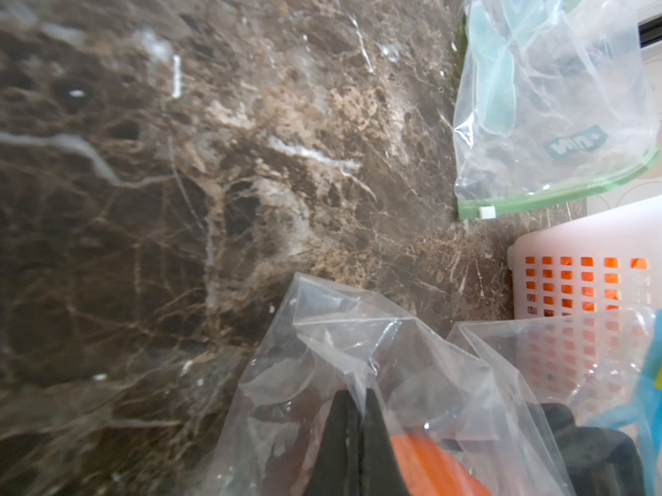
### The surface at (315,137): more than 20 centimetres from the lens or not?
no

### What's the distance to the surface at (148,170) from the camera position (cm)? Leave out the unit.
8.6

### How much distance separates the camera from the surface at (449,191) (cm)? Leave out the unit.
19.1

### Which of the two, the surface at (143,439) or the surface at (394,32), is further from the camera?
surface at (394,32)

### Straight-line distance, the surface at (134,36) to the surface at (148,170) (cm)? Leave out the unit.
3.6

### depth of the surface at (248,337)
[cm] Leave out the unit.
10.3

